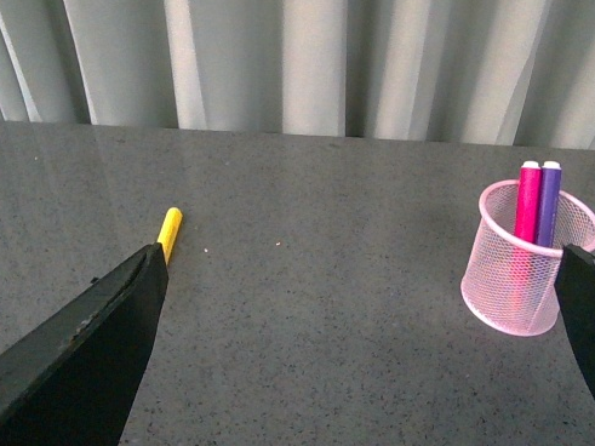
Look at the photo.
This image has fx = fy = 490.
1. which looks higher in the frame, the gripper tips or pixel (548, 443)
In the frame, the gripper tips appear higher than pixel (548, 443).
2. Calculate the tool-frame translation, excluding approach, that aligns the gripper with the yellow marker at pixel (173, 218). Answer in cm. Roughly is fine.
Go 15 cm left and 22 cm down.
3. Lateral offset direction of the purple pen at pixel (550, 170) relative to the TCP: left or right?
Right, no doubt.
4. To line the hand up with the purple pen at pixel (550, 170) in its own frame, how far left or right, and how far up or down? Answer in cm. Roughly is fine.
It's 17 cm right and 12 cm down in the gripper's frame.
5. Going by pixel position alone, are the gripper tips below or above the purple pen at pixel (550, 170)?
In the camera image, the gripper tips are below the purple pen at pixel (550, 170).
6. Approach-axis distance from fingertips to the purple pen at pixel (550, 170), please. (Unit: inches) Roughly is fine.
9 in in the pointing direction.
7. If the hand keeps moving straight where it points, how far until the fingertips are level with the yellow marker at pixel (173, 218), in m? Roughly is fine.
0.31 m forward.
